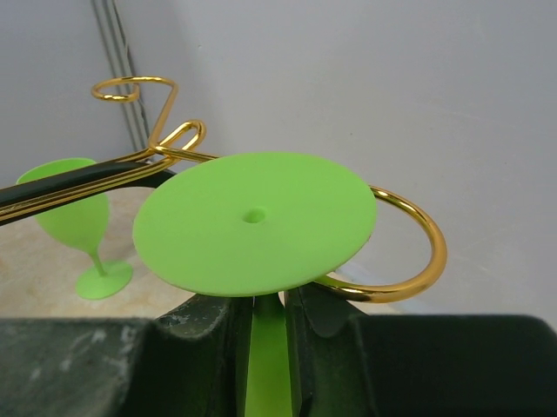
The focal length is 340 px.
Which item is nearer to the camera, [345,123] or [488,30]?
[488,30]

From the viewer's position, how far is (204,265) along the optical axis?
0.296 ft

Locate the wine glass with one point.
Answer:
(253, 221)

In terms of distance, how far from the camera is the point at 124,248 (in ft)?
1.730

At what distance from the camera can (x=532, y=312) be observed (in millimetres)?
335

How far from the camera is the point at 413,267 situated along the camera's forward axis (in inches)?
16.40

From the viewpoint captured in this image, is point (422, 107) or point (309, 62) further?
point (309, 62)

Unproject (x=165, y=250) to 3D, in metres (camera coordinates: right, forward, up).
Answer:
(-0.031, 0.094, -0.011)

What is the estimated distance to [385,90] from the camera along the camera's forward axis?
0.350 m

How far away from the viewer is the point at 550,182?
0.279 metres

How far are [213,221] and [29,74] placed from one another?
28.29 inches

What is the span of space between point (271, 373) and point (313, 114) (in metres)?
0.364

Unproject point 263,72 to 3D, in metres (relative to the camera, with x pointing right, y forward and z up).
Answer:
(-0.021, 0.463, 0.189)

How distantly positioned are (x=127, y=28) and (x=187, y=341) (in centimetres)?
78.0

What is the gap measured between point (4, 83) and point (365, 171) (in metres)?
0.644

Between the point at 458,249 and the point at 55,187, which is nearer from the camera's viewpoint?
the point at 55,187

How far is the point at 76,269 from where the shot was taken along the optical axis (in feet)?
1.611

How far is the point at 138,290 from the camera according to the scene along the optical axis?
0.455 meters
